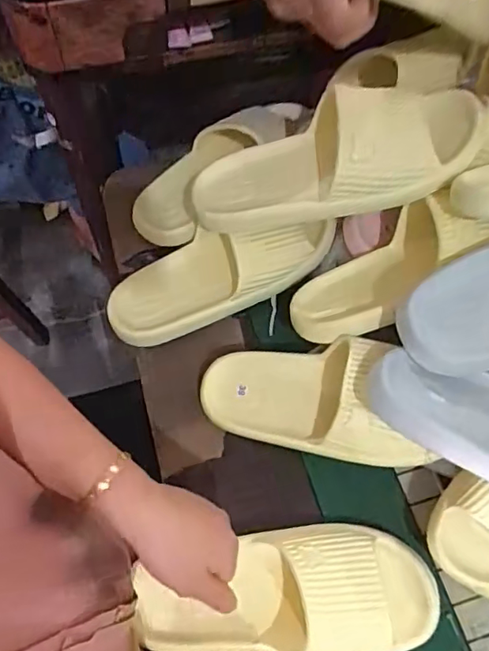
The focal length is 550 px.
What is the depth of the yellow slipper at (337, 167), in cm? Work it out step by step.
Edges: (197, 178), (482, 128)
Actual size parallel to the image plane ≈ 26.2 cm
Size in the image = √((482 − 197)² + (178 − 128)²) = 289 px
Distance from the camera = focal length × actual size ÷ size in the image = 550 × 26.2 ÷ 289 = 49.9 cm
